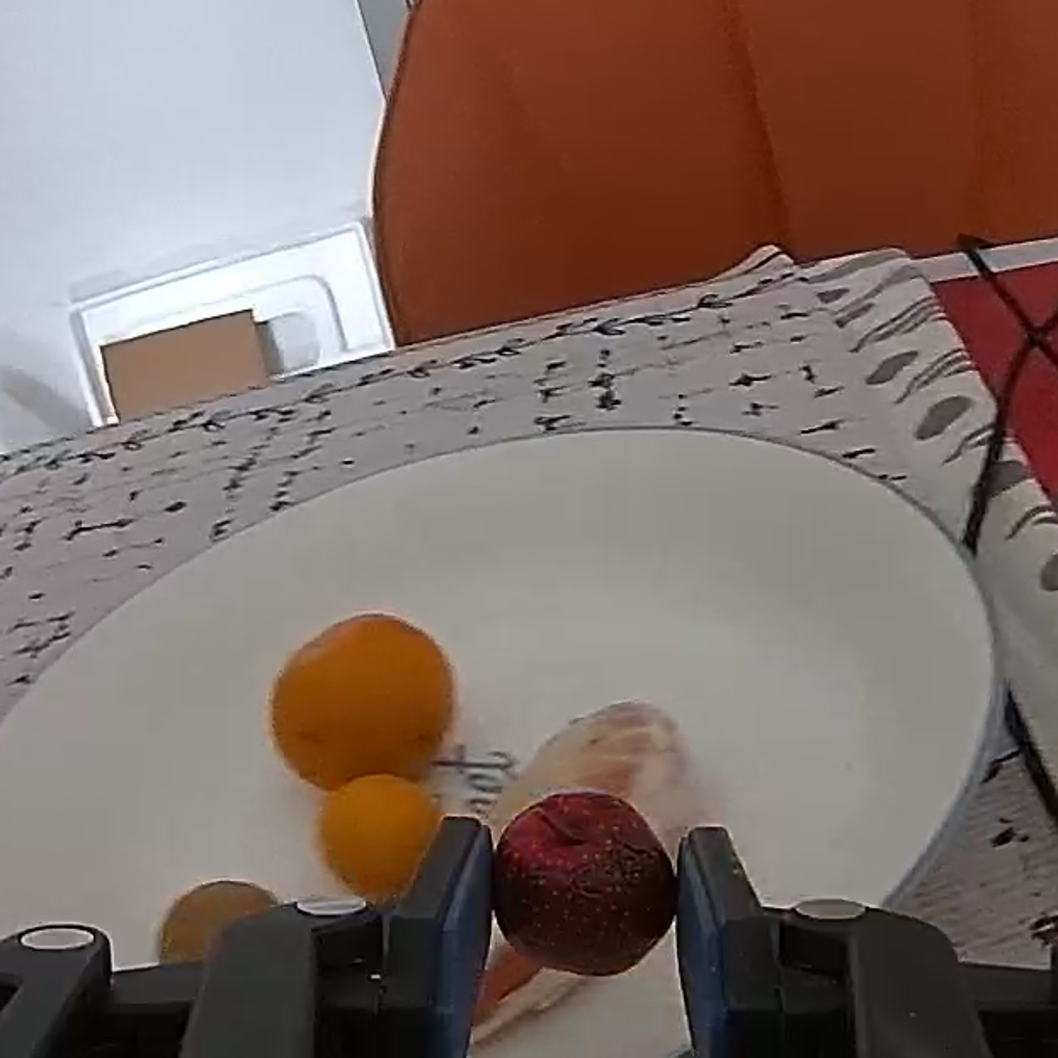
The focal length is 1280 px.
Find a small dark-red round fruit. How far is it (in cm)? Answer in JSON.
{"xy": [579, 880], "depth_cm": 12.4}
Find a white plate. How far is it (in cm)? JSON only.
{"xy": [749, 587], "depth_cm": 26.9}
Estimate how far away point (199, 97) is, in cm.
159.9
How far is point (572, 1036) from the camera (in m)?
0.18
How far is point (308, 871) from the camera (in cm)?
24.4
